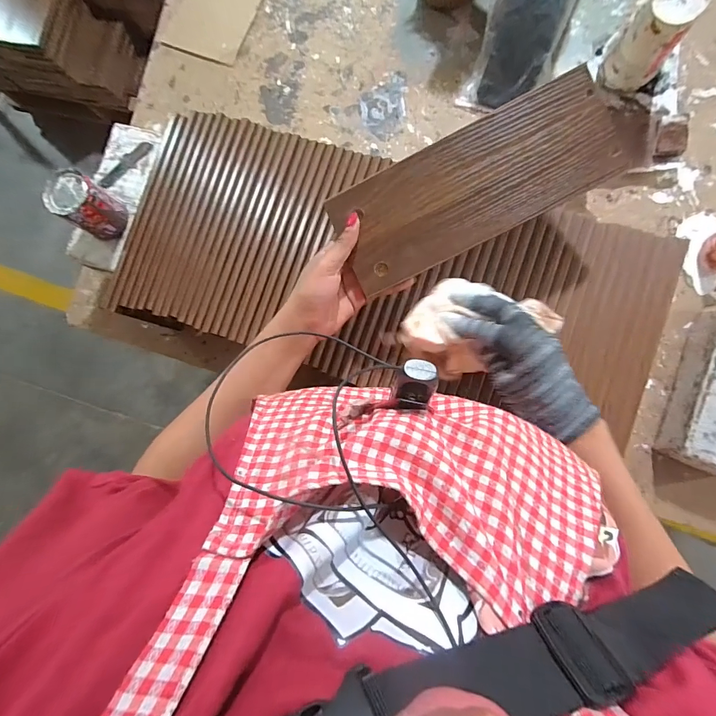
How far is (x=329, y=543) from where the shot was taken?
0.550 feet

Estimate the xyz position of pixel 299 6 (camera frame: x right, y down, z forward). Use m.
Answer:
(-0.103, -0.621, 0.649)

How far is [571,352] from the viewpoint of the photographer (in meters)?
0.451

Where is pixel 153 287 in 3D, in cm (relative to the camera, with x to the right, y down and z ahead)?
(-28.5, -9.9, 51.2)

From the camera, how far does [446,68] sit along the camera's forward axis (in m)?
0.620

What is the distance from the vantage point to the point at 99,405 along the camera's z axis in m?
1.608

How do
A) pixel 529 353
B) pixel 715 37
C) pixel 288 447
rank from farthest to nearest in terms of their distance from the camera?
pixel 715 37 → pixel 529 353 → pixel 288 447

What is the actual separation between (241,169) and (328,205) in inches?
8.14

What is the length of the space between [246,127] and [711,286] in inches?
27.86

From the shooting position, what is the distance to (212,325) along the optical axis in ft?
1.638

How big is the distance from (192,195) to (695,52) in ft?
2.613

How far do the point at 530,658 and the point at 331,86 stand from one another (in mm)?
777

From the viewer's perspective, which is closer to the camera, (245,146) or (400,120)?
(245,146)

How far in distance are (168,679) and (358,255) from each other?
36.2 cm

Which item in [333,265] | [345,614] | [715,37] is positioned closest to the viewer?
[345,614]

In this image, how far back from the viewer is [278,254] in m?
0.503

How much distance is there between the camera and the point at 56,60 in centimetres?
135.2

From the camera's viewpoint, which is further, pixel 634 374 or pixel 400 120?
pixel 400 120

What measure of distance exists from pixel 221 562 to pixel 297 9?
85.8 centimetres

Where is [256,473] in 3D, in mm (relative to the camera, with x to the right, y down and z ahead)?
(-58, 66, 211)

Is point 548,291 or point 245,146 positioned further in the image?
point 245,146

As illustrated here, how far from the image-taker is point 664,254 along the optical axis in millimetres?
446

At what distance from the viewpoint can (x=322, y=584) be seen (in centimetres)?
16.9
